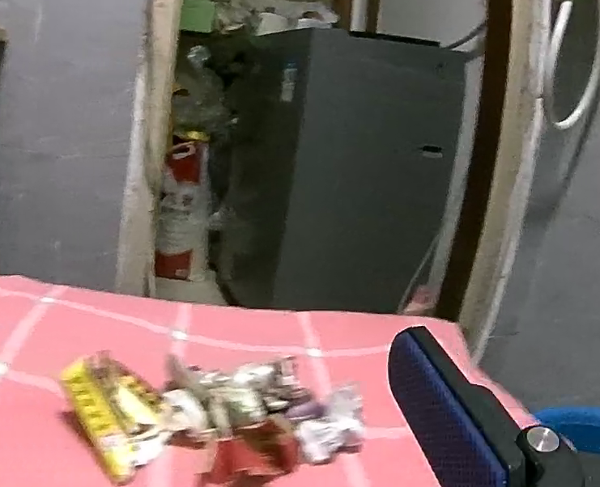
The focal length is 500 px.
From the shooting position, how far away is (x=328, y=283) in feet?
4.220

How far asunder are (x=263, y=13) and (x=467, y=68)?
3.098 feet

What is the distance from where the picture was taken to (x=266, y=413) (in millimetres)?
258

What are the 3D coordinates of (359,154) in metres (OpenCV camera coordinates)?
(0.151, -0.212, 1.202)

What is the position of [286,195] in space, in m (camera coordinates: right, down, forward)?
(-0.032, -0.114, 1.187)

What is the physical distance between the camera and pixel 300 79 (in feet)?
3.678

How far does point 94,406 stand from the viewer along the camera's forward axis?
8.77 inches

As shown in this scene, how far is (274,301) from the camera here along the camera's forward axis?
1.249m

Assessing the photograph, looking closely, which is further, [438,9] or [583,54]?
[438,9]

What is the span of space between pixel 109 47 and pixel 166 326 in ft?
1.499

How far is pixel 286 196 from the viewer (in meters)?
1.187

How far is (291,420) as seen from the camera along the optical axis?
26.7 cm

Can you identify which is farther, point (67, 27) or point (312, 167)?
point (312, 167)

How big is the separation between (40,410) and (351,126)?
41.05 inches

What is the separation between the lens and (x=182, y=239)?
165.7cm

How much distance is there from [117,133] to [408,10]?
4.239 ft

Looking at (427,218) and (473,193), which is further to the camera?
(427,218)

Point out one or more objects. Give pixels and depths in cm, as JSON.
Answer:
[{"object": "yellow packet", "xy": [104, 413], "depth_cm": 22.2}, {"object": "grey cabinet", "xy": [368, 162], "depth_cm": 121.7}, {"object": "open doorway", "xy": [327, 32], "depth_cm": 106.8}]
